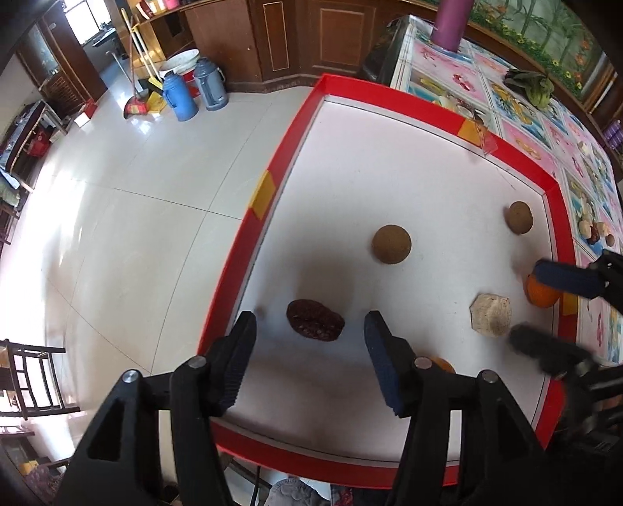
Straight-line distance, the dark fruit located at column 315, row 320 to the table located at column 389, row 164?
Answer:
about 4.8 inches
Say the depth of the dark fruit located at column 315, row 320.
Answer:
about 4.5 inches
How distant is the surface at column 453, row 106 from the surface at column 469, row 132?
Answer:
about 3.5 inches
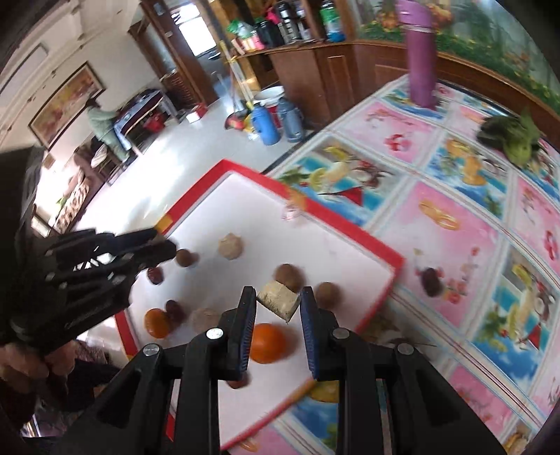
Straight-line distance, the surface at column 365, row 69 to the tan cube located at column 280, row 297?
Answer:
about 57.0 inches
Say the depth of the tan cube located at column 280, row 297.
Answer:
about 4.5 inches
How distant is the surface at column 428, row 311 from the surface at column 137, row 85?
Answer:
about 209.2 inches
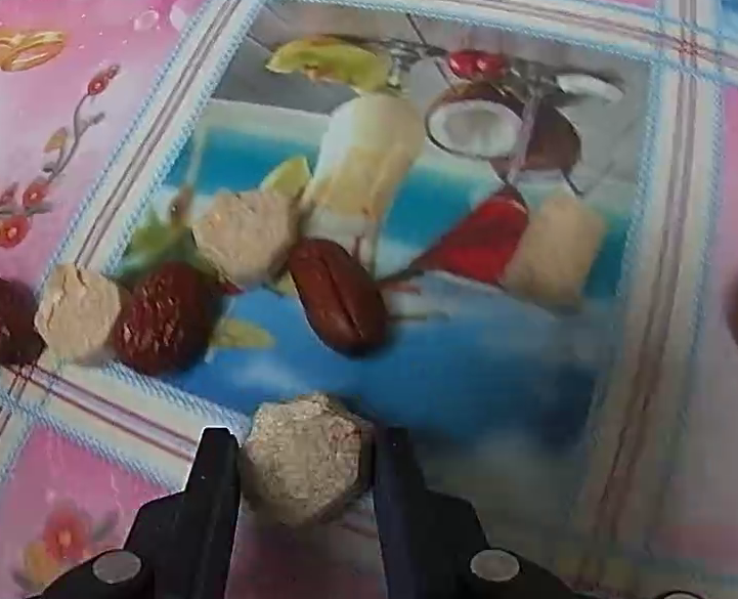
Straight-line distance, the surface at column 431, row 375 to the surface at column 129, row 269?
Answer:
about 3.3 inches
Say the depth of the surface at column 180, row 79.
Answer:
about 7.2 inches
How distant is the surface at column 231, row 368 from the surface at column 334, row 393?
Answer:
about 1.0 inches
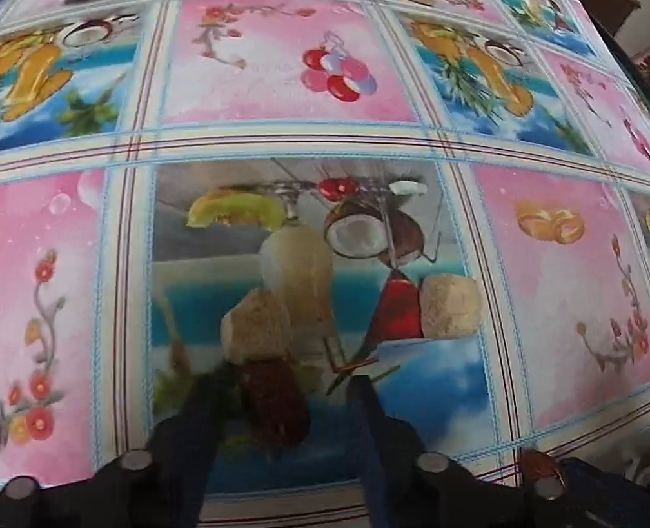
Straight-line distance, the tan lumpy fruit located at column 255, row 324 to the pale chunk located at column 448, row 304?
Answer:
about 2.6 inches
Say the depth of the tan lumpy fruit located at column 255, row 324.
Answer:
about 5.3 inches
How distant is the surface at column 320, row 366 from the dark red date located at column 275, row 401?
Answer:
about 0.8 inches
